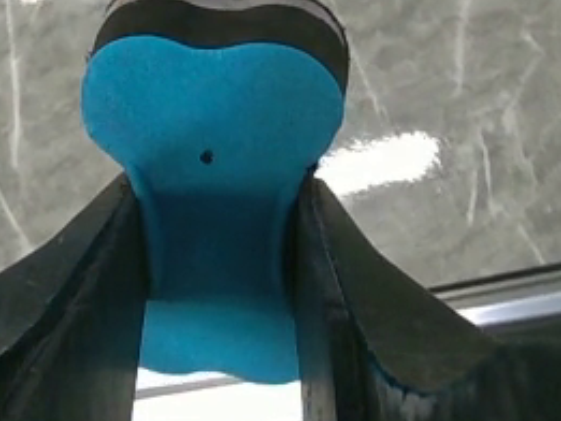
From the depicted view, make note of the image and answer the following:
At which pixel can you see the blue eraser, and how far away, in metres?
(216,106), 0.118 metres

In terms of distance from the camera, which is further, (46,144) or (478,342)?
(46,144)

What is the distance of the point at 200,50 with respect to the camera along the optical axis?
11.2 centimetres

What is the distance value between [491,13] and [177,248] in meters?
0.233

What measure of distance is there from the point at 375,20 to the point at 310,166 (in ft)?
0.764

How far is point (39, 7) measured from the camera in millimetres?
394

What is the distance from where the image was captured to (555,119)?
33.6 centimetres

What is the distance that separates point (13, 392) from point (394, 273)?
0.153 ft

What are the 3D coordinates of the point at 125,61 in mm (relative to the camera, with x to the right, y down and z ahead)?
(-21, -20, 113)

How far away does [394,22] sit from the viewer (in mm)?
342

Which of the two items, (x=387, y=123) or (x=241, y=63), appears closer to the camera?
(x=241, y=63)

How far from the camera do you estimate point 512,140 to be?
344 millimetres

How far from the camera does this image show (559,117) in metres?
0.335

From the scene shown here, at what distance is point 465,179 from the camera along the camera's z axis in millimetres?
356

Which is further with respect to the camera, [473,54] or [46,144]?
[46,144]

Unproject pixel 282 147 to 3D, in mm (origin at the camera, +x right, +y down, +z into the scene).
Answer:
(0, -9, 122)

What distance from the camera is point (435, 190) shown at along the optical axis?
0.362m

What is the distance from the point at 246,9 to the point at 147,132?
0.89 inches
